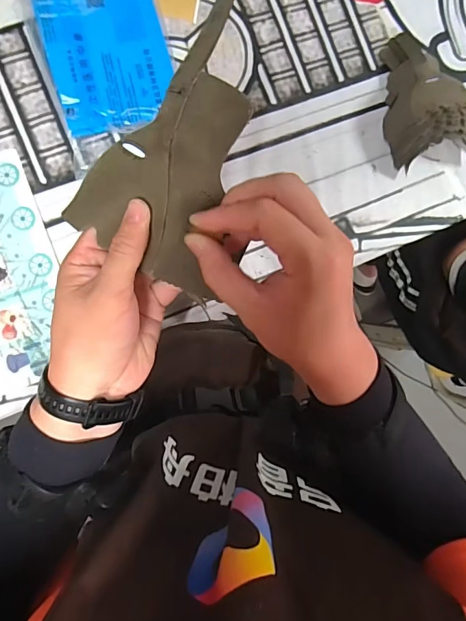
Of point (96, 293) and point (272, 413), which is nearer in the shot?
point (96, 293)

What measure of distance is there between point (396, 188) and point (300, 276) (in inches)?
27.73

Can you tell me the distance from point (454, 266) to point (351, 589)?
784mm

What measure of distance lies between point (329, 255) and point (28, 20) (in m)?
0.808

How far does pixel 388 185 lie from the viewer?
2.769 feet

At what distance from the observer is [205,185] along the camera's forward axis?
29.4 cm

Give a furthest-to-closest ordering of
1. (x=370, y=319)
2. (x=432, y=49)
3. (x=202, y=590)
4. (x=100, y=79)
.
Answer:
1. (x=370, y=319)
2. (x=432, y=49)
3. (x=100, y=79)
4. (x=202, y=590)

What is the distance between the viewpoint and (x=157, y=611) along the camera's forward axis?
247mm

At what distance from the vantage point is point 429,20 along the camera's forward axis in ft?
2.791

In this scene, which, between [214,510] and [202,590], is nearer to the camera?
[202,590]

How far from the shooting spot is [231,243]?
0.991ft

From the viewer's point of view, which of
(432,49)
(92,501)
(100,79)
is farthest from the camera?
(432,49)

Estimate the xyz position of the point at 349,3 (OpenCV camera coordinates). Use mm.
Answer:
(235, -617, 822)

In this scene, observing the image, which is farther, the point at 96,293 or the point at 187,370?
the point at 187,370

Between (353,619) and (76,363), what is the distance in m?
0.213

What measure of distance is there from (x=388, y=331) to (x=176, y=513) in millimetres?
1275

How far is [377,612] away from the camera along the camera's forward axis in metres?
0.253

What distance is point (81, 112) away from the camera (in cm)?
72.8

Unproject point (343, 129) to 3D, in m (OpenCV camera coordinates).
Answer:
(0.219, -0.359, 0.825)

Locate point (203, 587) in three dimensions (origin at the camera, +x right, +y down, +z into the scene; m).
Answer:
(-0.018, 0.164, 0.267)

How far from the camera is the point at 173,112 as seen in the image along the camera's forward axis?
288 mm

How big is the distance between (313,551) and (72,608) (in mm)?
145

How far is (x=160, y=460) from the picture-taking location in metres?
0.340
